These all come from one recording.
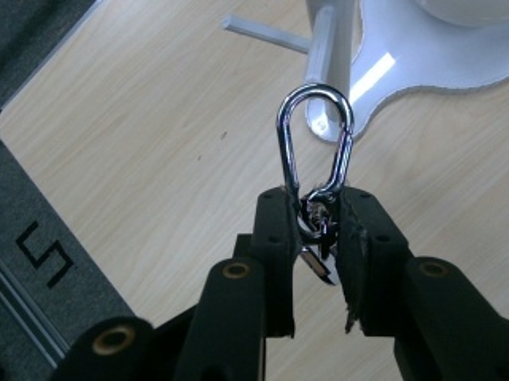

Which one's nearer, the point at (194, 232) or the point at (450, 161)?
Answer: the point at (450, 161)
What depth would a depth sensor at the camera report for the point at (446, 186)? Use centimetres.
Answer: 29.1cm
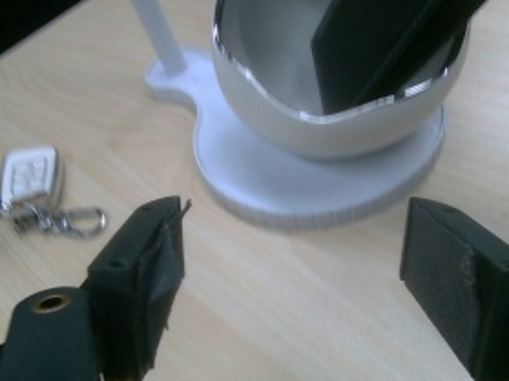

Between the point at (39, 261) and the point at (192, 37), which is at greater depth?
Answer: the point at (192, 37)
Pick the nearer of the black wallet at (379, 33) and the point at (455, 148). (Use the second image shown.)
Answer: the black wallet at (379, 33)
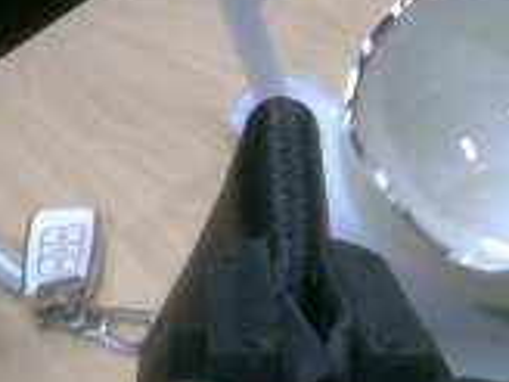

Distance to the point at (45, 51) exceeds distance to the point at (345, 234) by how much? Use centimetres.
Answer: 22.8cm
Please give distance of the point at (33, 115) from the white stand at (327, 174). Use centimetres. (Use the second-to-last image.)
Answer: 29.8cm
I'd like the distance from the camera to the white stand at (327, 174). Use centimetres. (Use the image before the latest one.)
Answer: 24.0cm
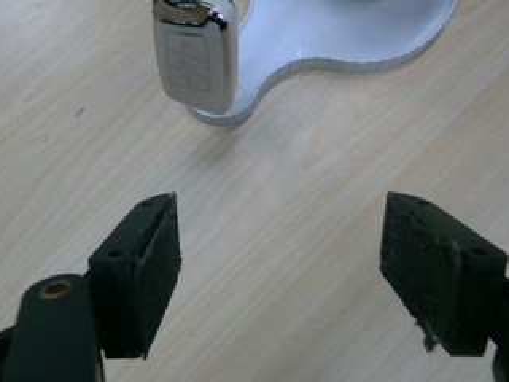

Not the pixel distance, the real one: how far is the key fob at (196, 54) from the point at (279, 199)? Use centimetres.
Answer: 11.7cm
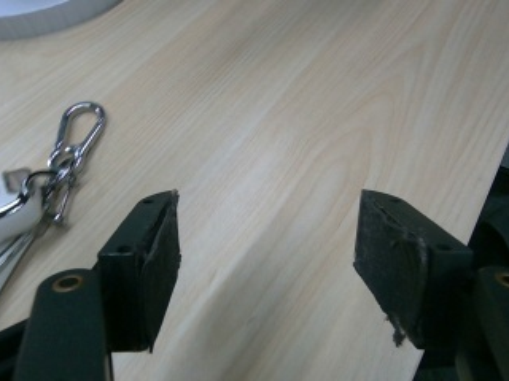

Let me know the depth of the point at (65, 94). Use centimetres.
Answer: 19.0cm
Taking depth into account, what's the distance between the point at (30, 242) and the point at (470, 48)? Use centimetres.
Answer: 26.3cm
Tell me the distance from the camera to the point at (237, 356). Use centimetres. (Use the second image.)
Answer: 19.6cm
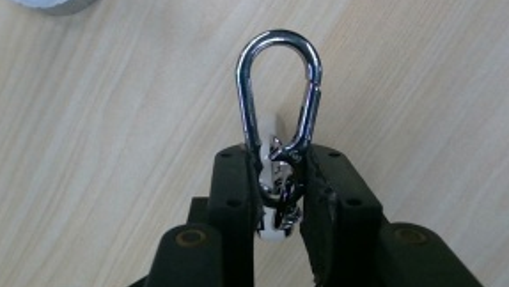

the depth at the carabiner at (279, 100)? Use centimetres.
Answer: 20.1cm
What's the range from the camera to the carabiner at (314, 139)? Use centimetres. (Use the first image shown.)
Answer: 32.2cm
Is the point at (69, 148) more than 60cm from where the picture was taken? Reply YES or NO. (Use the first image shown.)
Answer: NO
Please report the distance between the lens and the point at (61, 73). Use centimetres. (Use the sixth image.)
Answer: 20.6cm
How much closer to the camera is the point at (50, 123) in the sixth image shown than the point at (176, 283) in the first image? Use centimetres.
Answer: 14.0cm
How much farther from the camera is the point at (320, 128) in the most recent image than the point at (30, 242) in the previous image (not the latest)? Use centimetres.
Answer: 5.7cm
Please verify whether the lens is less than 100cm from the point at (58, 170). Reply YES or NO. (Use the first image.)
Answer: YES
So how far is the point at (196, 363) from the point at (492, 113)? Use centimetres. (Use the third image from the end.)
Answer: 28.7cm
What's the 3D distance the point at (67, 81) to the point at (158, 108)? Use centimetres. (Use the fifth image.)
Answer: 5.9cm
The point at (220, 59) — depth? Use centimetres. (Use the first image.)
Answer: 34.9cm
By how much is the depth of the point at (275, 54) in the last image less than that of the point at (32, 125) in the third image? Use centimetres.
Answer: 28.5cm
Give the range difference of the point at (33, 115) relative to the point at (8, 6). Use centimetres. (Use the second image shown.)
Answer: -25.7cm
